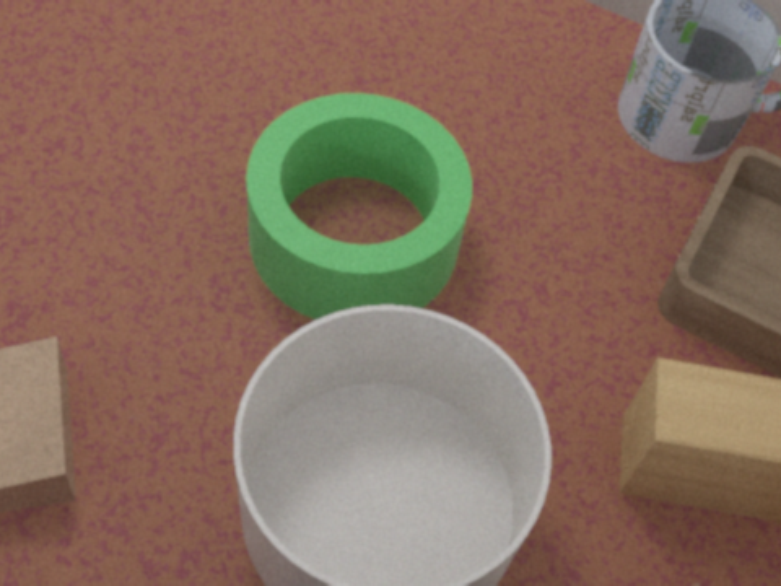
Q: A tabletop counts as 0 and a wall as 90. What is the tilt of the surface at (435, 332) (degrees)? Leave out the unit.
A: 89
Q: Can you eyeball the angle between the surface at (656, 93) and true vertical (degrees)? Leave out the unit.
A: 1
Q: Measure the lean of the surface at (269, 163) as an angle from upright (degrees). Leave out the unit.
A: 90
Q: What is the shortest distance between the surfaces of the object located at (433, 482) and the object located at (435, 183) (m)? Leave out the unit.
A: 0.029
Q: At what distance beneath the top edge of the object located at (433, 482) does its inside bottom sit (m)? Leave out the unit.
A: 0.065
